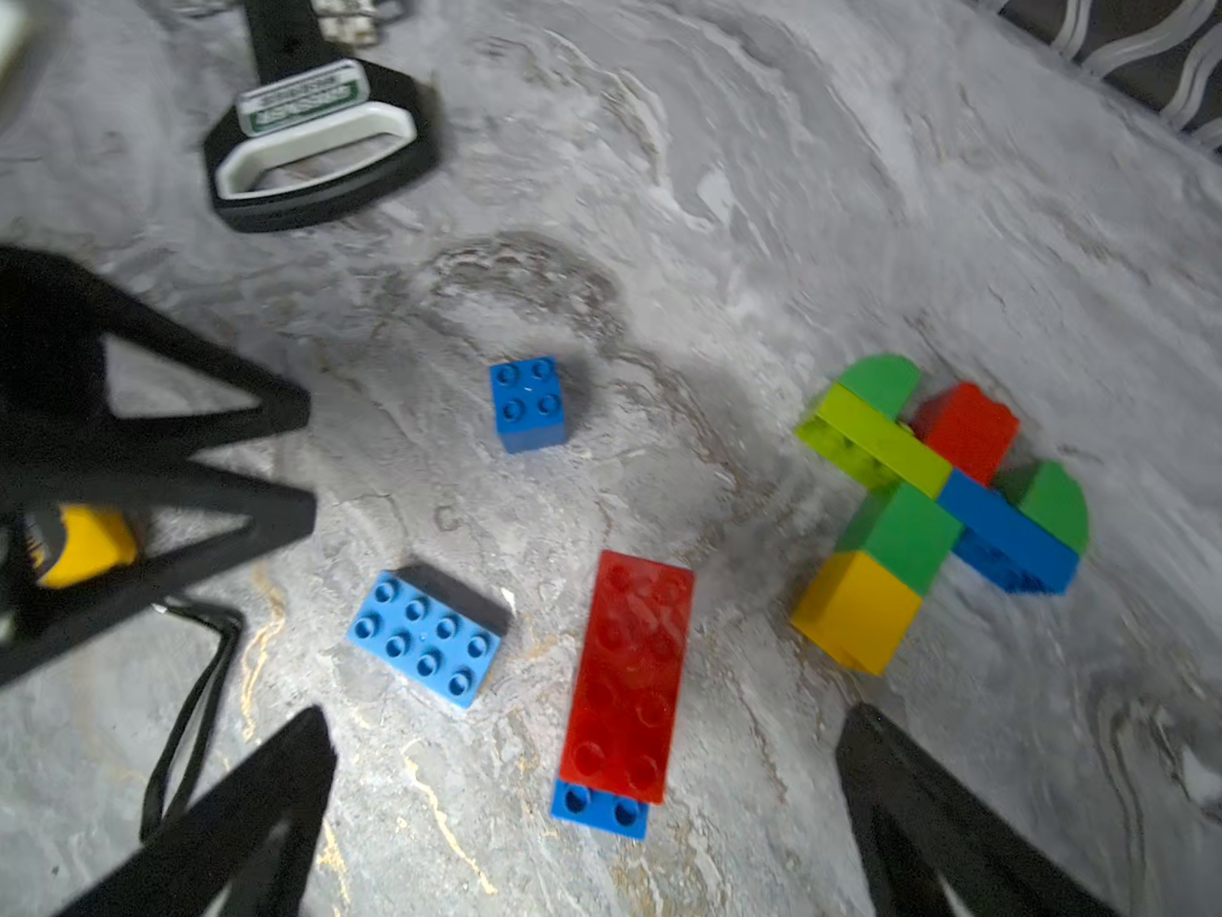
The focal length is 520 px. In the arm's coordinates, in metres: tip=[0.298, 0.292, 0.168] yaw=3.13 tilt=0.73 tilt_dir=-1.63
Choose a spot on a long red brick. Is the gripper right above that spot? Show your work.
Long red brick: pixel (629, 673)
Where the gripper would land: (584, 686)
Offset right in the image ≈ 0.014 m
Offset up in the image ≈ 0.004 m
Image right, in the arm's axes = (cos(yaw), sin(yaw)) = (cos(3.13), sin(3.13)) = (-1.000, 0.012)
Image up, in the arm's axes = (-sin(yaw), cos(yaw)) = (-0.012, -1.000)
Move = offset right * image right + offset up * image up = 0.014 * (-1.000, 0.012) + 0.004 * (-0.012, -1.000) = (-0.014, -0.004) m
Target = tip + move = (0.298, 0.292) + (-0.014, -0.004) = (0.284, 0.288) m
Length of the move = sqrt((-0.014)^2 + (-0.004)^2) = 0.015 m
Lined up (within 0.02 m)? 0.015 < 0.02, so yes
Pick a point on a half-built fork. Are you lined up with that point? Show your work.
Half-built fork: pixel (936, 488)
Where the gripper would land: (584, 686)
Offset right in the image ≈ 0.164 m
Offset up in the image ≈ 0.071 m
Image right, in the arm's axes = (cos(yaw), sin(yaw)) = (cos(3.13), sin(3.13)) = (-1.000, 0.012)
Image up, in the arm's axes = (-sin(yaw), cos(yaw)) = (-0.012, -1.000)
Move = offset right * image right + offset up * image up = 0.164 * (-1.000, 0.012) + 0.071 * (-0.012, -1.000) = (-0.165, -0.069) m
Target = tip + move = (0.298, 0.292) + (-0.165, -0.069) = (0.133, 0.223) m
Length of the move = sqrt((-0.165)^2 + (-0.069)^2) = 0.179 m
Lined up (within 0.02 m)? 0.179 >= 0.02, so no
